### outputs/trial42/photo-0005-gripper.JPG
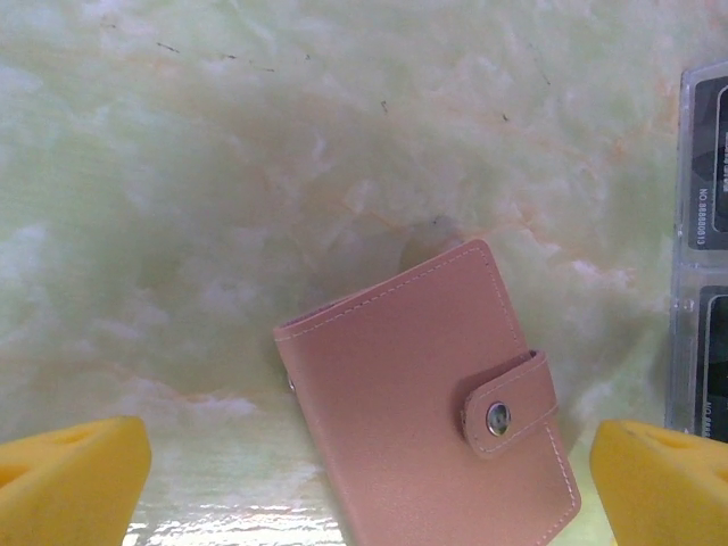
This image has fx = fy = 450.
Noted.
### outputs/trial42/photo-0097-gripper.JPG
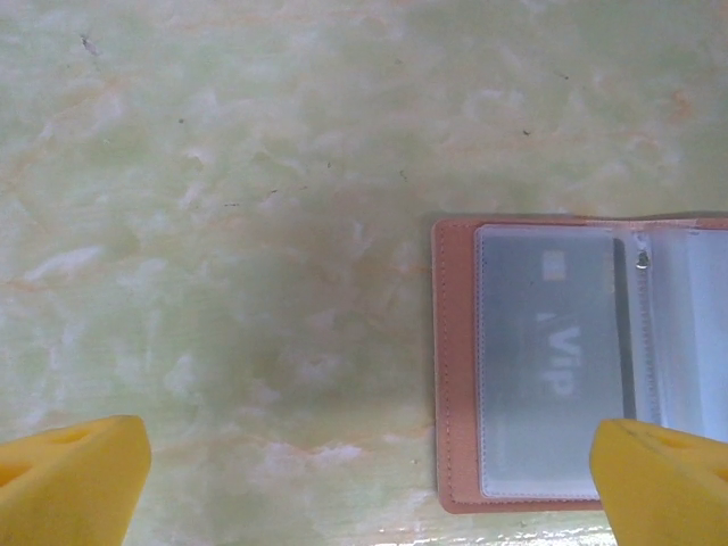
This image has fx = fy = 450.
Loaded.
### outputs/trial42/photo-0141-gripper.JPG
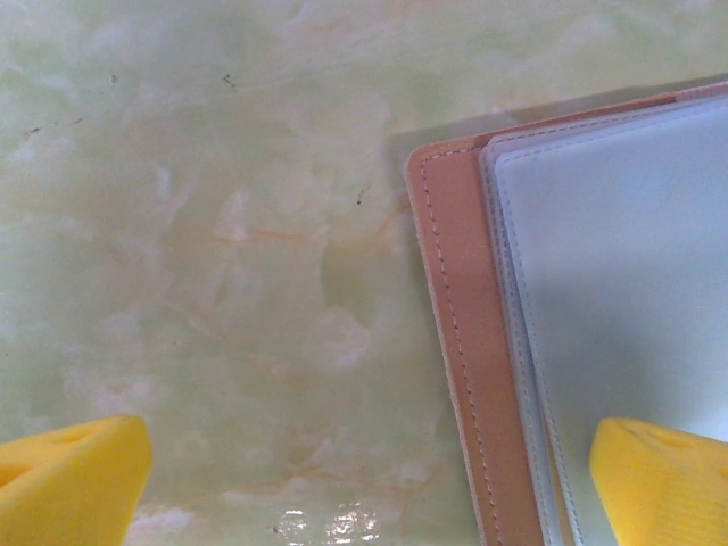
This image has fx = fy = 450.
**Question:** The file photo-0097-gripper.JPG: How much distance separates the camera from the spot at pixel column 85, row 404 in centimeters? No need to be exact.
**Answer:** 16

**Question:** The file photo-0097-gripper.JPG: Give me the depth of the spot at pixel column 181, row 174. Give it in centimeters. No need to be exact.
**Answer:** 17

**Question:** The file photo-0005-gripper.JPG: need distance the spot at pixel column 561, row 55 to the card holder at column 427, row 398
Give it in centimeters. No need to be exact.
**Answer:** 15

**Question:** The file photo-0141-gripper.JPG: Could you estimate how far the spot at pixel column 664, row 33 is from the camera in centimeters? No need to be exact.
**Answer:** 10

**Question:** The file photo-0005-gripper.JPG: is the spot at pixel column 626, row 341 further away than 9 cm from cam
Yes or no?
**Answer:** yes

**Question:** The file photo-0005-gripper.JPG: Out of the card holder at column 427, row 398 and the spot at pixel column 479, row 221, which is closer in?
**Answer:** card holder at column 427, row 398

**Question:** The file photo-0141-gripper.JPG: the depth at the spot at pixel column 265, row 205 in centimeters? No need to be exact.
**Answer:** 11

